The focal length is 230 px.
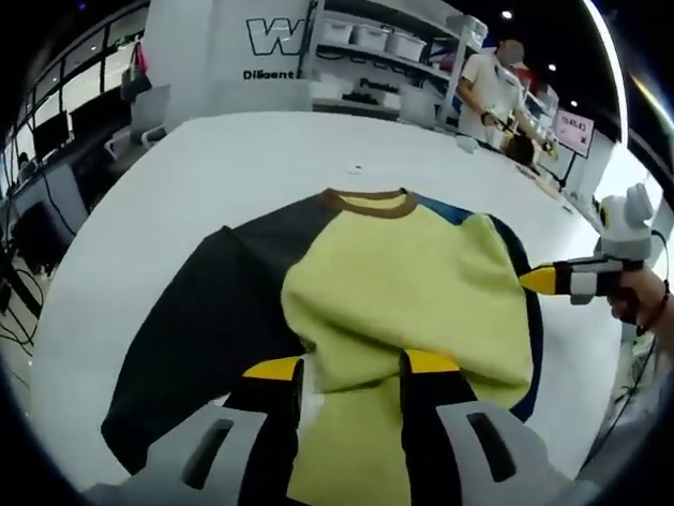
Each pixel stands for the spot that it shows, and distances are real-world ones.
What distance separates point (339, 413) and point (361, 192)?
0.879 ft

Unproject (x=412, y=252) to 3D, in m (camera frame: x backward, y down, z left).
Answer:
(-0.225, -0.001, -0.077)

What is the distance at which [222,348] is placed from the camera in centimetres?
12.8

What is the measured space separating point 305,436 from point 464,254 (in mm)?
236

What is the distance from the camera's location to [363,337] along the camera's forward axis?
13.9 cm

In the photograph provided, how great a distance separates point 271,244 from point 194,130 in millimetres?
611

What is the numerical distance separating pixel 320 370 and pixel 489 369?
118 millimetres

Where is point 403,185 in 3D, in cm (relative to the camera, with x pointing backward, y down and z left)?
(-35.8, -11.2, -11.1)

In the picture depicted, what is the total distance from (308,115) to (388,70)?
224.9 centimetres

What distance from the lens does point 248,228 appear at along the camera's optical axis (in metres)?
0.218

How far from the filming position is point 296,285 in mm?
157

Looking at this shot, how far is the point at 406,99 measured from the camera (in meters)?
1.511

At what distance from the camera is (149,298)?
0.144 metres

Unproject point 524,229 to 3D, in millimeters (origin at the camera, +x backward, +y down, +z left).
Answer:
(-355, -49, -392)

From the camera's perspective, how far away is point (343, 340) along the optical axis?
13.8 centimetres

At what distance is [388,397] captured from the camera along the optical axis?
0.122m

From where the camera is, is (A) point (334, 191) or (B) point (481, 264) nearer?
(B) point (481, 264)

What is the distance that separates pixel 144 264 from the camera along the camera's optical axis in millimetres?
166

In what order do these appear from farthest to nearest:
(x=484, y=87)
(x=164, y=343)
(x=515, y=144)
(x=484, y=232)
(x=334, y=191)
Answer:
1. (x=515, y=144)
2. (x=484, y=87)
3. (x=334, y=191)
4. (x=484, y=232)
5. (x=164, y=343)

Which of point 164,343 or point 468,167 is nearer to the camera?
point 164,343

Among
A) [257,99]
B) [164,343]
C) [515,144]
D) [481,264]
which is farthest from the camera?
[515,144]

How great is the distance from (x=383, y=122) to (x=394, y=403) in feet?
3.197

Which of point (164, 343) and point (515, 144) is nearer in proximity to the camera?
point (164, 343)
